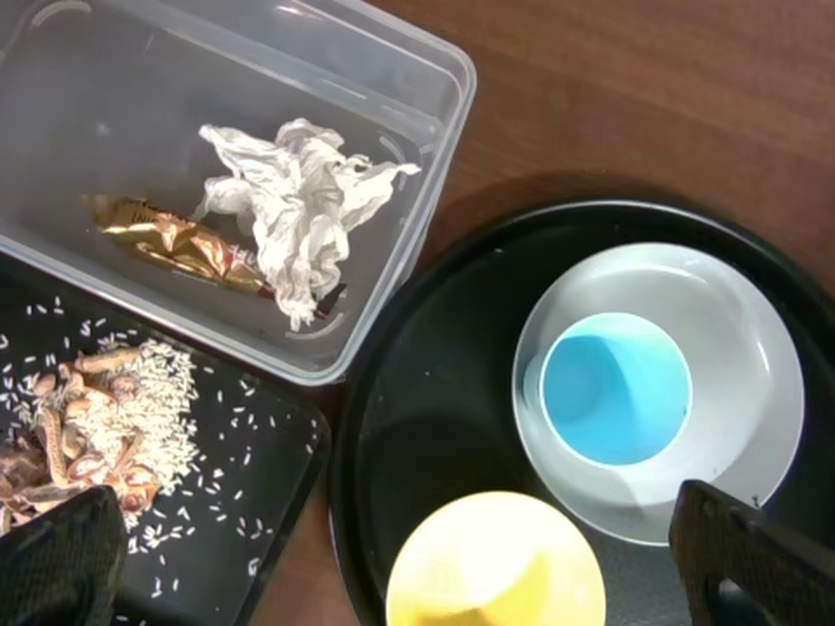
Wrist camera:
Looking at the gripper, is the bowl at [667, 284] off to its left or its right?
right
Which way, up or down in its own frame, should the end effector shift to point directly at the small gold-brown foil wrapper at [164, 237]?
down
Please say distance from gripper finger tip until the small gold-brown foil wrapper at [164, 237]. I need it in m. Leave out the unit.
0.294
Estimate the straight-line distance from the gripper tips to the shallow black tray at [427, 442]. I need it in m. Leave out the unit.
0.270
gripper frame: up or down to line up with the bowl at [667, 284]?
down
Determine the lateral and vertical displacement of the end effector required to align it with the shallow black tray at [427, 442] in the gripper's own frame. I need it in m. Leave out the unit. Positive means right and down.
(0.015, 0.160)
